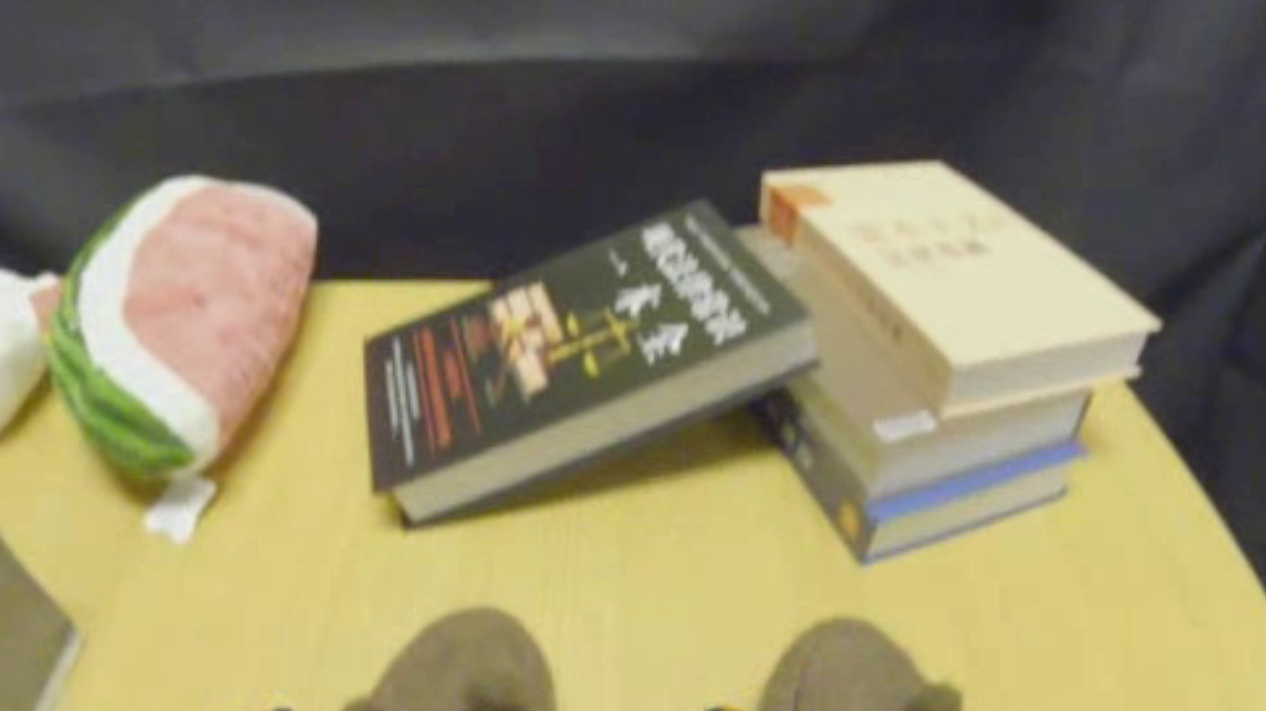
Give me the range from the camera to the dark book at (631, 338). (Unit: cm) 49.5
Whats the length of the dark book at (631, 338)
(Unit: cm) 27.0
